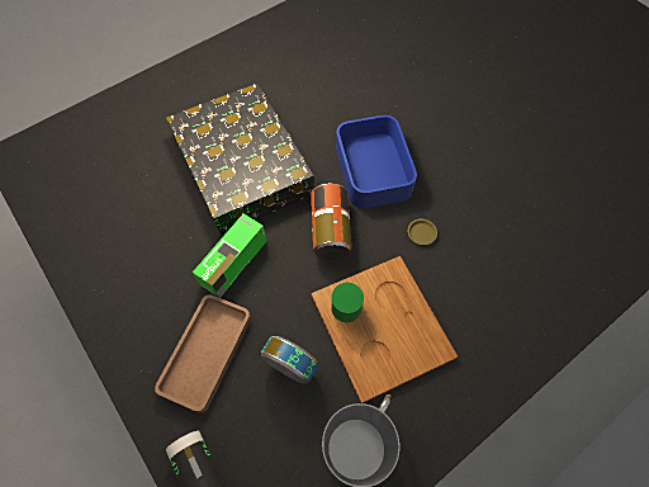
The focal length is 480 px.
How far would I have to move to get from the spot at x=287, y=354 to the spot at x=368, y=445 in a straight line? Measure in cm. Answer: 18.3
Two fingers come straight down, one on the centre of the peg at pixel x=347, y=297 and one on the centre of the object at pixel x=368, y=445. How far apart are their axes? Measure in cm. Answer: 21.5
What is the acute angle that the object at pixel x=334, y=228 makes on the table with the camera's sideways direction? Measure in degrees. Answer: 88
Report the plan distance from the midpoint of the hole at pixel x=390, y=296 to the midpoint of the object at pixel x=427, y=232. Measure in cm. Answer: 14.0
